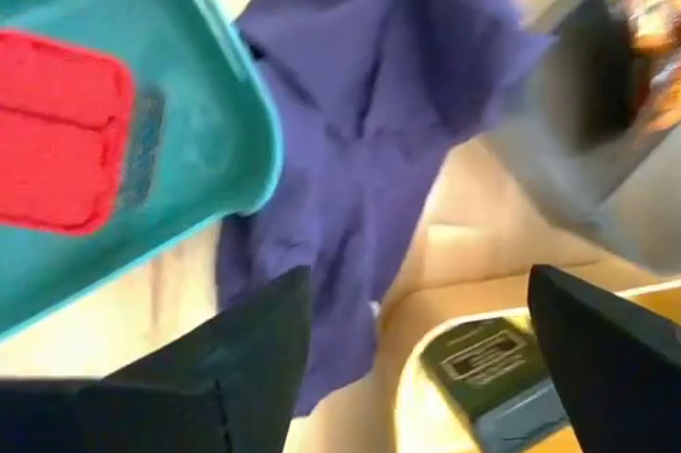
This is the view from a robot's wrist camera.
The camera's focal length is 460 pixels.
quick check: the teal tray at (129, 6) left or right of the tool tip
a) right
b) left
b)
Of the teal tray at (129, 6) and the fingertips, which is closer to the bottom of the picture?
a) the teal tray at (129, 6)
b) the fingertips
b)
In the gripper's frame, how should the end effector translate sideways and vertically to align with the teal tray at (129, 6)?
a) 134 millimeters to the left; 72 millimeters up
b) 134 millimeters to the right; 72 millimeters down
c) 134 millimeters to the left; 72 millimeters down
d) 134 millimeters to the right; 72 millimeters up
a)
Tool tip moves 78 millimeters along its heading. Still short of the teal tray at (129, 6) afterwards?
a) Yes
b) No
a)
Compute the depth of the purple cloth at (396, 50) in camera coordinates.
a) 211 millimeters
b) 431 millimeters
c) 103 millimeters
a)
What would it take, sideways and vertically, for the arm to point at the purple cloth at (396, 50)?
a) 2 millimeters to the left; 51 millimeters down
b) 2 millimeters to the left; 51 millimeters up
b)
